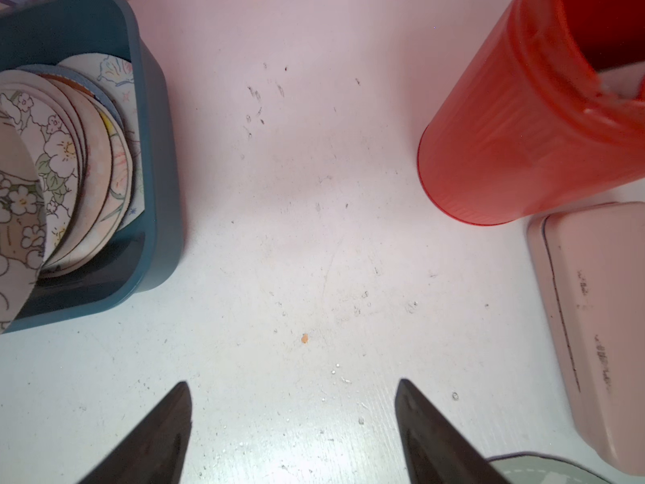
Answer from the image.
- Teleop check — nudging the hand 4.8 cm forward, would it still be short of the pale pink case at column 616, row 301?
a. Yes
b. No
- a.
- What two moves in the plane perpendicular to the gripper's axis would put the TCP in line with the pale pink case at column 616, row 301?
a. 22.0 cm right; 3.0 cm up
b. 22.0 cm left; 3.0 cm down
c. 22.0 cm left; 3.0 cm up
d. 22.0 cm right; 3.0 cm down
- d.
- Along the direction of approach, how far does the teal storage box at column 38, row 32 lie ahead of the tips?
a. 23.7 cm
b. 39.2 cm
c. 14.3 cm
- a.
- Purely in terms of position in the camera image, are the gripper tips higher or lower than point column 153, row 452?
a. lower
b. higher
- b.
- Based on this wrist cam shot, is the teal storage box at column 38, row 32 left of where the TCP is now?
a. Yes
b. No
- a.
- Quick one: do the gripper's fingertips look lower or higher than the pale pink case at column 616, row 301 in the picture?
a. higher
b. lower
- b.
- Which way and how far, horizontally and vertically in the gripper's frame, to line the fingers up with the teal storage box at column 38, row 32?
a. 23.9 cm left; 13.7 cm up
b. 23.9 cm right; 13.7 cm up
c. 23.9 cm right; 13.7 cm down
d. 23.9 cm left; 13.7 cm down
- a.
